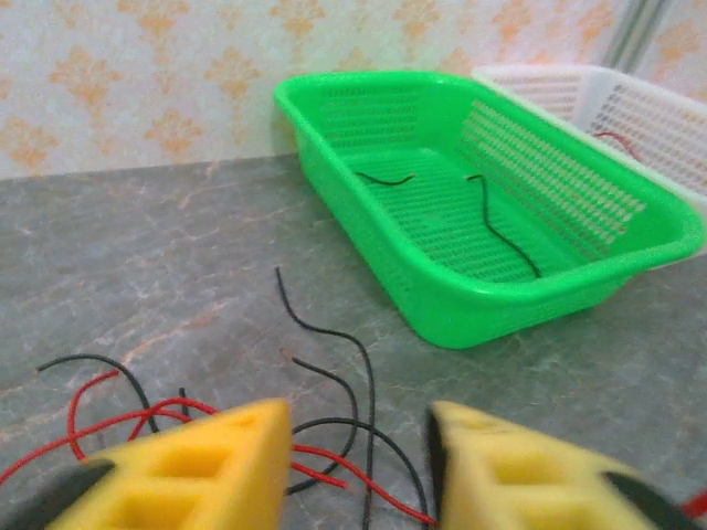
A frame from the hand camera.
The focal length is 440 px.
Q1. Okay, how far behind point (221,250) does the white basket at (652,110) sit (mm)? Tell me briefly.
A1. Roughly 189 mm farther from the camera.

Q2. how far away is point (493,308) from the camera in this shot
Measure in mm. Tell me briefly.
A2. Depth: 252 mm.

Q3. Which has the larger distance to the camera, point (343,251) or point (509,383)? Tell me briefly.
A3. Point (343,251), I'd say.

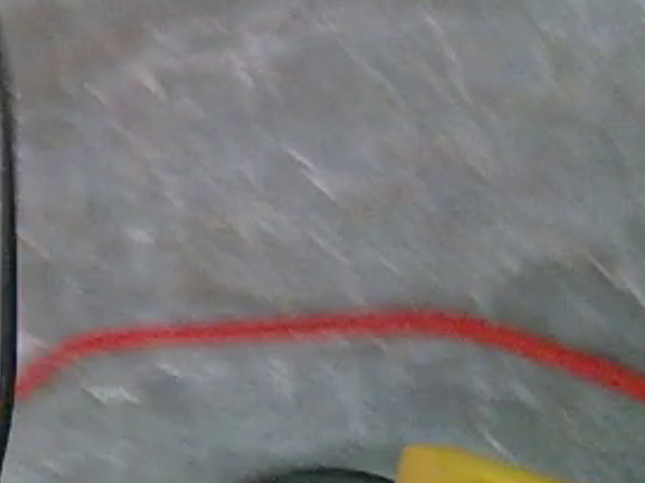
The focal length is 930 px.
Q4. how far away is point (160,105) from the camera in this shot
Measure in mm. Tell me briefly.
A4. Depth: 175 mm.

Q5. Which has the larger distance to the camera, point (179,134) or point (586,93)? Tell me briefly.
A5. Point (179,134), I'd say.

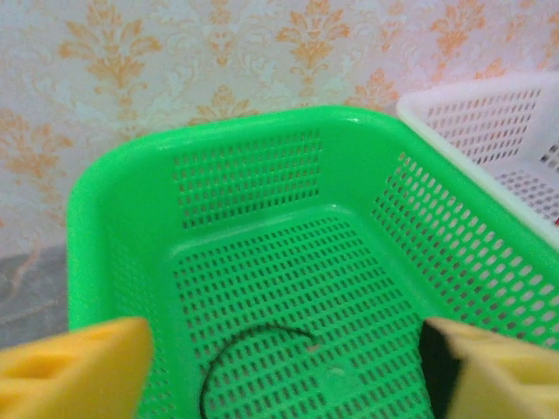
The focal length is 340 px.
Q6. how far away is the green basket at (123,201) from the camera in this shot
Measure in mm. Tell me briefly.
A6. Depth: 236 mm.

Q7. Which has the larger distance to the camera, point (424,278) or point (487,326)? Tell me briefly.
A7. Point (424,278), I'd say.

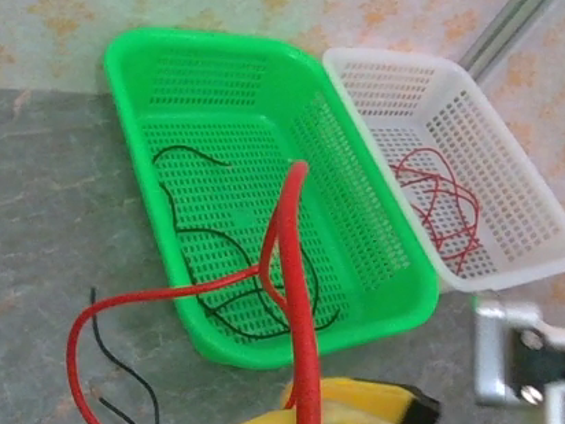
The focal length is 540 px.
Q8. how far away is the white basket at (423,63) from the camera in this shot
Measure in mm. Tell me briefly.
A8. Depth: 759 mm.

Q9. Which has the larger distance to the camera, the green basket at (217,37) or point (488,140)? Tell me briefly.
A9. Point (488,140), I'd say.

